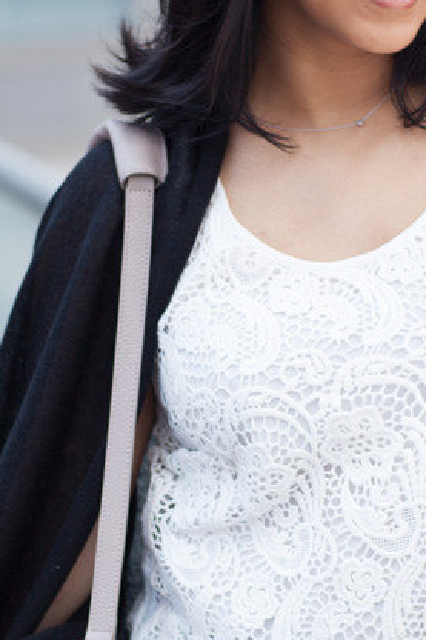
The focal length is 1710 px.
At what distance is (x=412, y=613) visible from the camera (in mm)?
1481

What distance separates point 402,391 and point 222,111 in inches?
14.8

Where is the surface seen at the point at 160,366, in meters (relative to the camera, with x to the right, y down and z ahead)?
(-0.05, 0.04, 1.62)

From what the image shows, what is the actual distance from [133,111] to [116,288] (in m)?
0.21

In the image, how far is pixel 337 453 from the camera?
1.50m

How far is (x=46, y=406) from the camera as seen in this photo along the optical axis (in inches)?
64.5

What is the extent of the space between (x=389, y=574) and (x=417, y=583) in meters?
0.03

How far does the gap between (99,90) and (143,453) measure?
39 centimetres

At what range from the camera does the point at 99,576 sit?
1.60 meters

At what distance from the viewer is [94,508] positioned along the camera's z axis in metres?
1.62

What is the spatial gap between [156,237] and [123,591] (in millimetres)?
361

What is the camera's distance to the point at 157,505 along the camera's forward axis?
165 cm

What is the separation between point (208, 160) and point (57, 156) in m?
18.9

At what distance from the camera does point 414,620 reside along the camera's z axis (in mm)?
1482

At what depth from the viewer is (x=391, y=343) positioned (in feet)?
4.87

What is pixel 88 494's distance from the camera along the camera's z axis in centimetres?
162

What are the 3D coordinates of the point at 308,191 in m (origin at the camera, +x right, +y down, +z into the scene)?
(0.09, -0.12, 1.62)

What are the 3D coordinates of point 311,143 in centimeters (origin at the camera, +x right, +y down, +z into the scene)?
(10, -17, 166)
